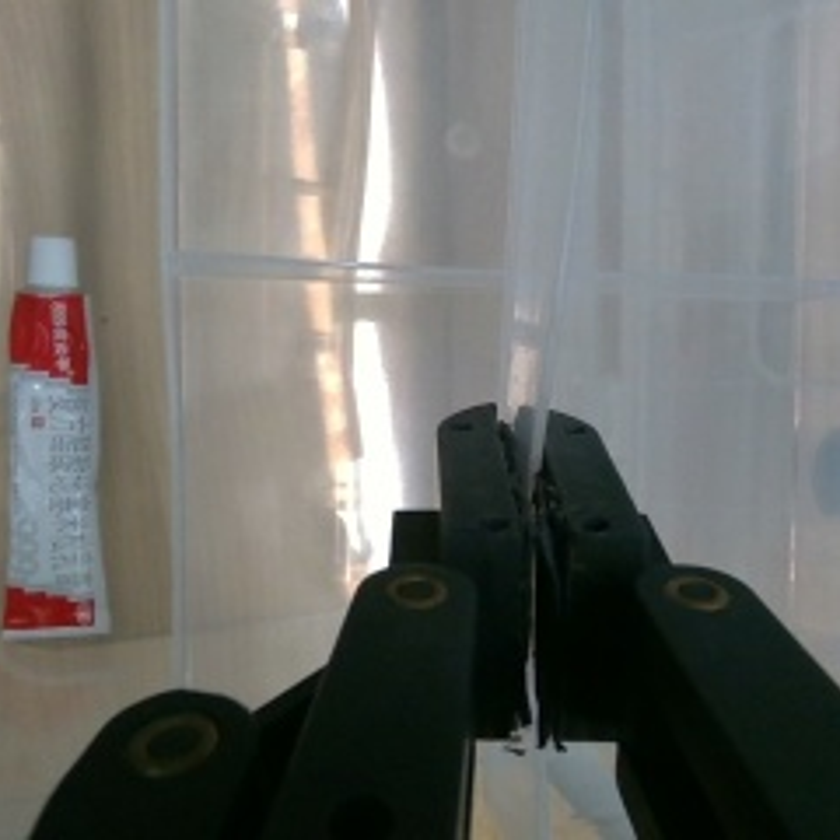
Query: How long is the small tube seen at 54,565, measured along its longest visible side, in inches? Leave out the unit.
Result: 5.1
